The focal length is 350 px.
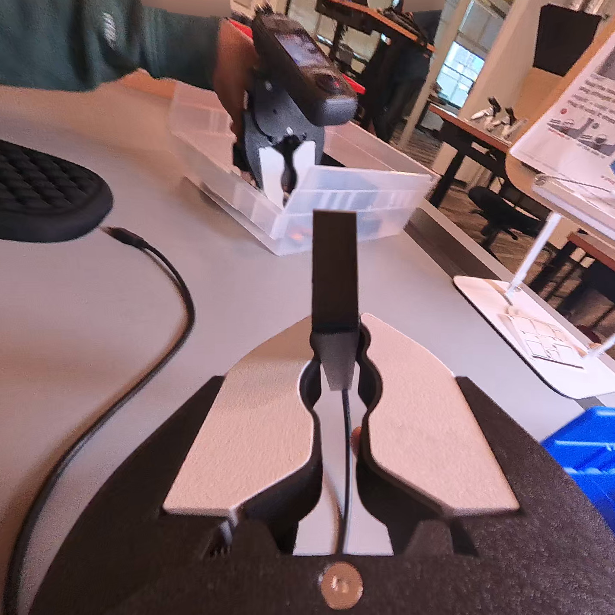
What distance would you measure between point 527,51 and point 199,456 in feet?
19.85

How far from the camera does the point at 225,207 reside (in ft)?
1.43

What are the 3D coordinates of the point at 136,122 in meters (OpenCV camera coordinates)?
(-0.240, -0.260, 0.563)

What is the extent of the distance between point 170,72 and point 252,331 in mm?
281

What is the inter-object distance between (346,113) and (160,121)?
41.6 centimetres

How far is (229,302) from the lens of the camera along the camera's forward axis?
0.30 metres

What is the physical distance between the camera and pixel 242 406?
0.09 m

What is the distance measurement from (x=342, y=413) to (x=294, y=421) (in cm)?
17.4

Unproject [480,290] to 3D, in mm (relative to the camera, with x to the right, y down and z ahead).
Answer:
(254, -21, 488)

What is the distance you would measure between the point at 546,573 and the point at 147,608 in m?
0.06

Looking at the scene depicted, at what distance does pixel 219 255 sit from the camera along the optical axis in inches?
13.97

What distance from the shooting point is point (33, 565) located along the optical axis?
138 mm

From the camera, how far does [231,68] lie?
1.188 ft

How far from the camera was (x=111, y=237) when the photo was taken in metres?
0.33

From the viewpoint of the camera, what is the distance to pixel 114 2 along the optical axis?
0.34 m

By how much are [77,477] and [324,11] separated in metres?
4.27

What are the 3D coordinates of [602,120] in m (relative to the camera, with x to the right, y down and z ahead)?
(0.321, -0.199, 0.368)

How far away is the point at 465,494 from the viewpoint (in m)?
0.06
